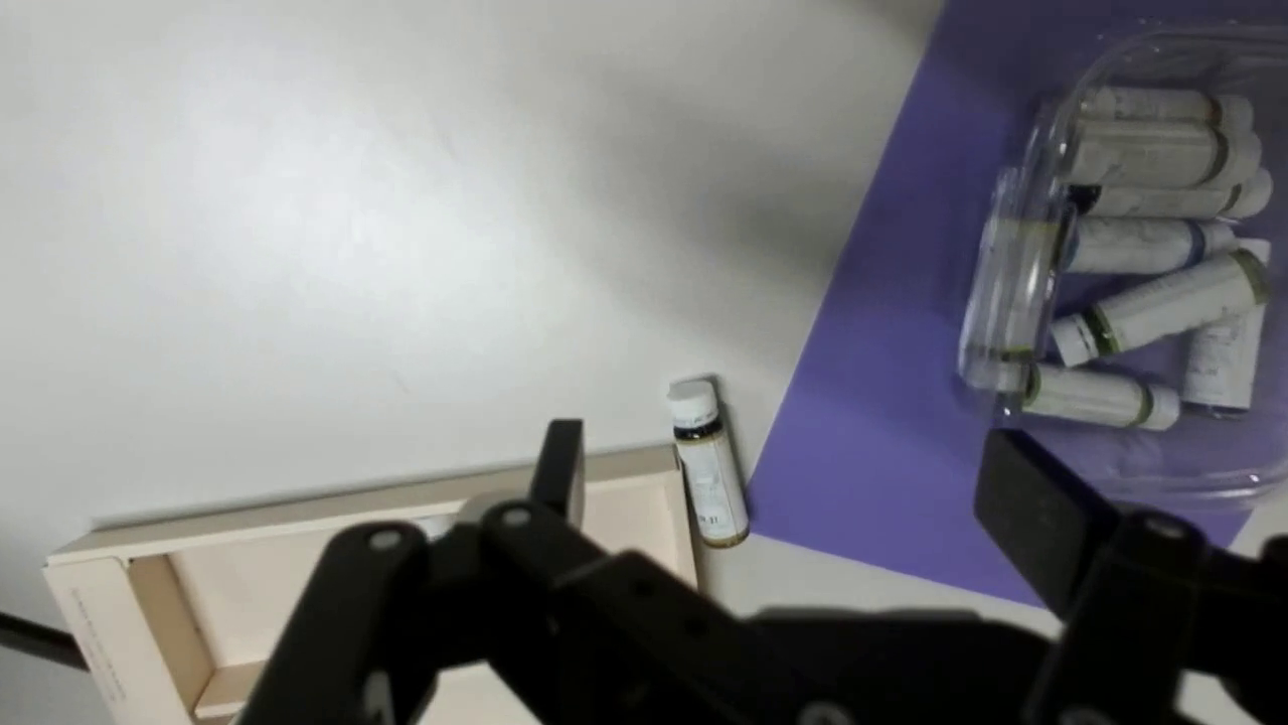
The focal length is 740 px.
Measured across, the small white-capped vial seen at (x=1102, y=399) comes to 2 centimetres.
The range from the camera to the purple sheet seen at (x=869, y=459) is 36 centimetres.
